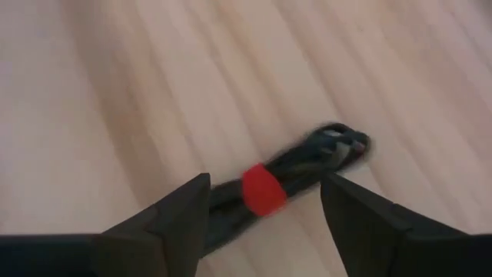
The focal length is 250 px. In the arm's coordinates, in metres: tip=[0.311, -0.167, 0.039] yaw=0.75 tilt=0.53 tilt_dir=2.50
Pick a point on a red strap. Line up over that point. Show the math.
Red strap: pixel (264, 192)
Where the gripper would land: (268, 182)
Offset right in the picture ≈ -0.003 m
Offset up in the picture ≈ -0.006 m
Picture right, in the arm's axes = (cos(yaw), sin(yaw)) = (cos(0.75), sin(0.75)) = (0.732, 0.682)
Picture up, in the arm's axes = (-sin(yaw), cos(yaw)) = (-0.682, 0.732)
Move = offset right × picture right + offset up × picture up = -0.003 × (0.732, 0.682) + (-0.006) × (-0.682, 0.732) = (0.002, -0.006) m
Target = tip + move = (0.311, -0.167) + (0.002, -0.006) = (0.313, -0.173) m
Length of the move = √(0.002² + (-0.006)²) = 0.006 m
Lined up already (within 0.02 m)? 0.006 < 0.02, so yes
